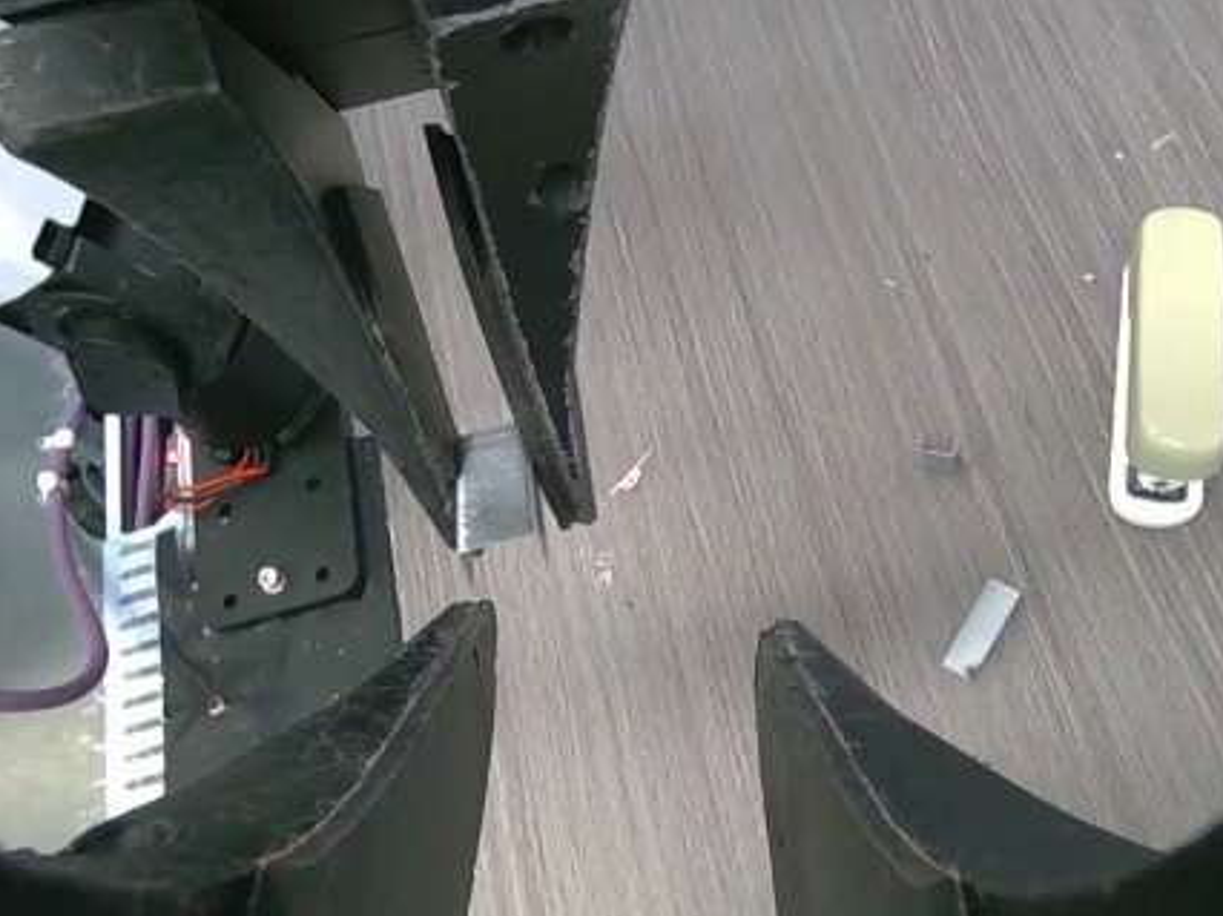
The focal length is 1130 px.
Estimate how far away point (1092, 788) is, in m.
0.356
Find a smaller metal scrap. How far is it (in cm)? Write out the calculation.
Location: (991, 615)
Opposite edges: (956, 672), (1007, 585)
Span in the image = √((1007 - 956)² + (672 - 585)²) = 101 px
Real span ≈ 3.5 cm
Distance = focal length · real span / span in the image = 1130 · 3.5 / 101 = 39.2 cm
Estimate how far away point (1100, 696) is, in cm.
36.6
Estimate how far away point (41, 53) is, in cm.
10.2
